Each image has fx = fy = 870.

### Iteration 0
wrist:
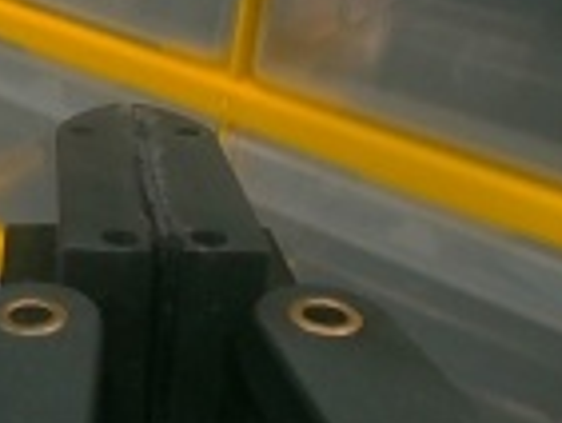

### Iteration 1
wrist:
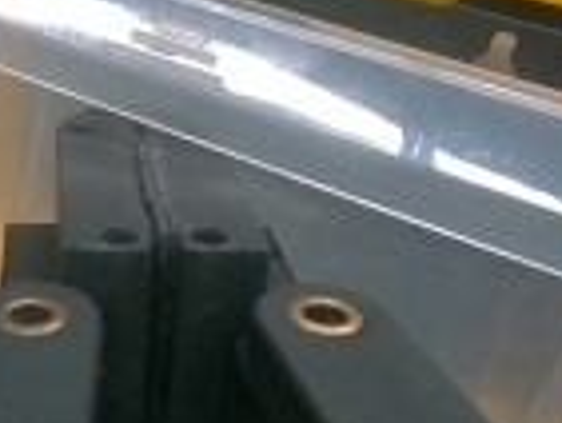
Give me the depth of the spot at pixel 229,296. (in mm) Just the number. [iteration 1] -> 84
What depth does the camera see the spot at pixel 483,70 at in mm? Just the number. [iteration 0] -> 220
